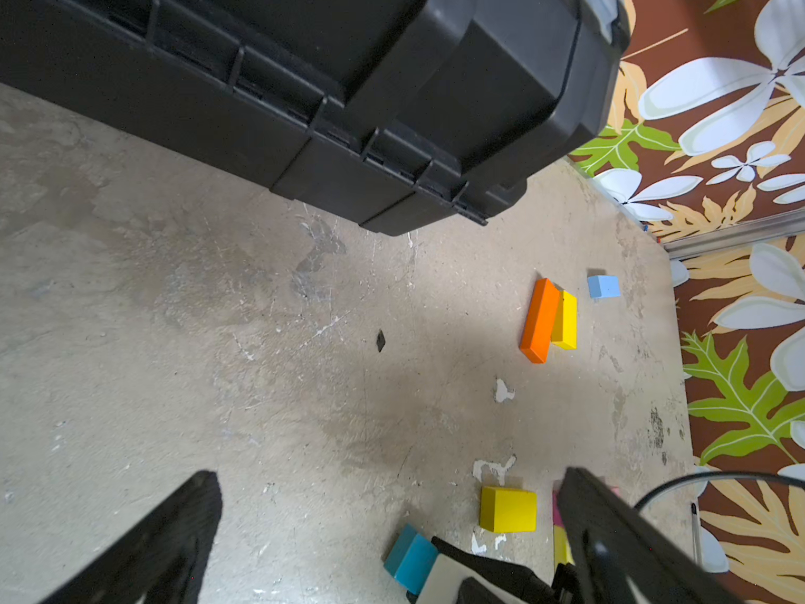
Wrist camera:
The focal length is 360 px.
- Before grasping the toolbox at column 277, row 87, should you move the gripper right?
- no
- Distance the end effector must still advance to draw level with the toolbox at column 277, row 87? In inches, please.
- 4 inches
